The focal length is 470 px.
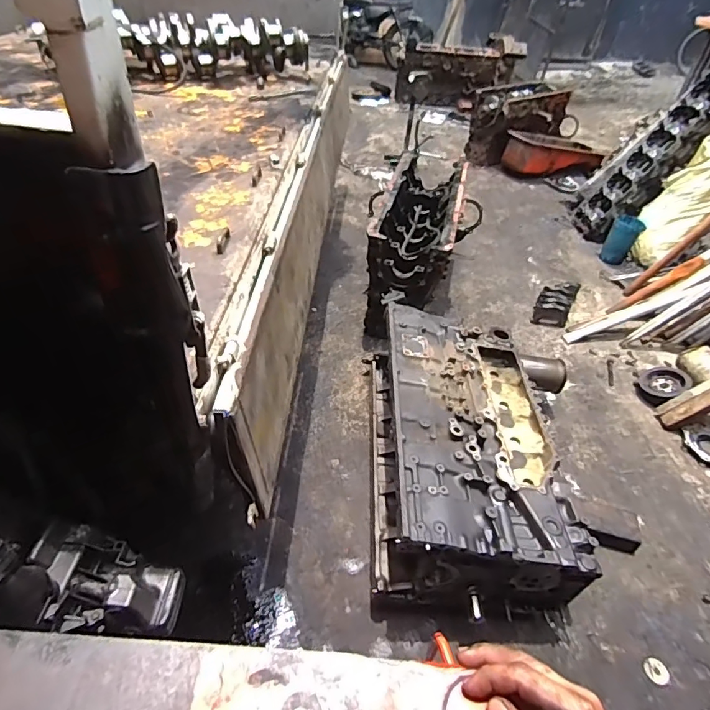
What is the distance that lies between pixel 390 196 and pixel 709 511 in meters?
1.742

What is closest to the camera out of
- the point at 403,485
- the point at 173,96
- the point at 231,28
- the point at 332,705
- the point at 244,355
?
the point at 332,705

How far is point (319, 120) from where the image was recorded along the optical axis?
1.995 metres

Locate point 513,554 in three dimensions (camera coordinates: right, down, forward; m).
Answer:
(0.377, 0.476, 1.128)

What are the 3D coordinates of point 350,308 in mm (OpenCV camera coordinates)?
(-24, -235, 2361)

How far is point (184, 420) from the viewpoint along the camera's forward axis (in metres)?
0.728

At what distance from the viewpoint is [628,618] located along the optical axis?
1.369 meters

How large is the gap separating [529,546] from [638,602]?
50.1 cm

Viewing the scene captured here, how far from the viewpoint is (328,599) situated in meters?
1.362

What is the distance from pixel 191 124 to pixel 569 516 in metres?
1.782

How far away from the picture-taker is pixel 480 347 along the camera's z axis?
176.7 cm

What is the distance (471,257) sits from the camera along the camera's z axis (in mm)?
2821

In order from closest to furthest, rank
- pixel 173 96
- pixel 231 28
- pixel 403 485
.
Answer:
pixel 403 485, pixel 173 96, pixel 231 28

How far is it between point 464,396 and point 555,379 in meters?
0.541

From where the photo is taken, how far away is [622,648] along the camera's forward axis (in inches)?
51.70

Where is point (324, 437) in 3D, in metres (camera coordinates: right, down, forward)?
(-0.120, 0.312, 1.778)

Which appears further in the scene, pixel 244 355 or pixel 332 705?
pixel 244 355

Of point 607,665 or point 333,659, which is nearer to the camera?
point 333,659

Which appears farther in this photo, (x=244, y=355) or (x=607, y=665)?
(x=607, y=665)

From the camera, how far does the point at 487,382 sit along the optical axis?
164.7 cm

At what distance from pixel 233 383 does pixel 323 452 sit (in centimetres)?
90.9

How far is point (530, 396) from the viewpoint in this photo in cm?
158.7

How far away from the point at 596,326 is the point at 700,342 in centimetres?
47.2
